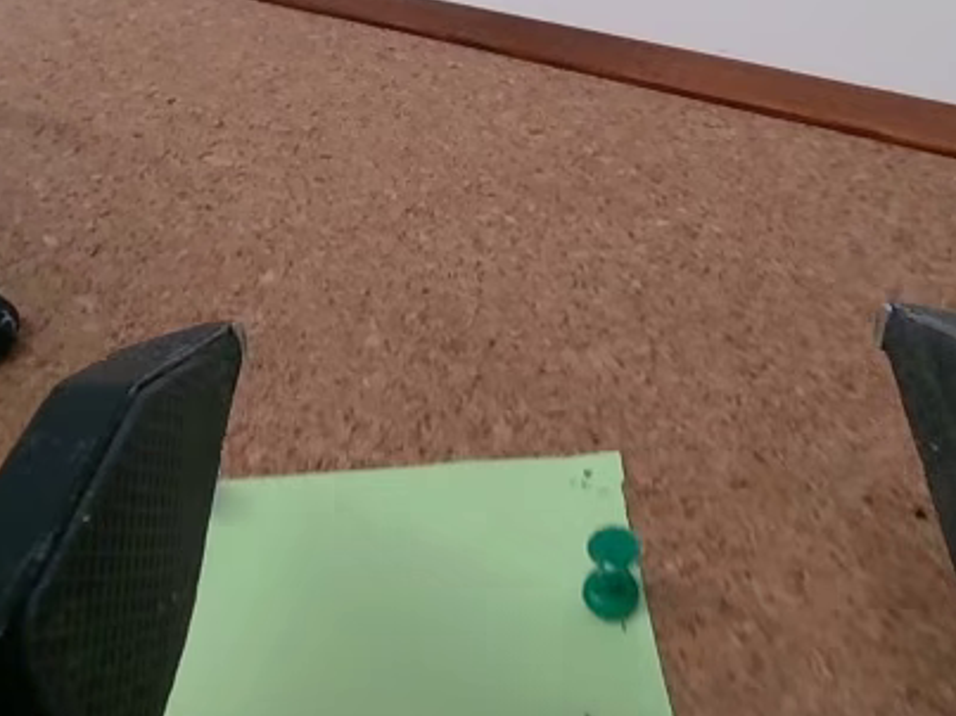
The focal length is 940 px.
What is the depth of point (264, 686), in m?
0.122
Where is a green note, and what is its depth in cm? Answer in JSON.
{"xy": [399, 650], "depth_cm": 12.4}
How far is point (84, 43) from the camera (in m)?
0.270
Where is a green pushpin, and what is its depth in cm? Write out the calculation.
Pixel: (610, 591)
Endpoints: (610, 527), (610, 619)
Size in the image = 619 − 527 = 92 px
Real size ≈ 1.2 cm
Depth = focal length × real size / size in the image = 940 × 1.2 / 92 = 12.3 cm
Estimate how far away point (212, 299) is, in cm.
18.0
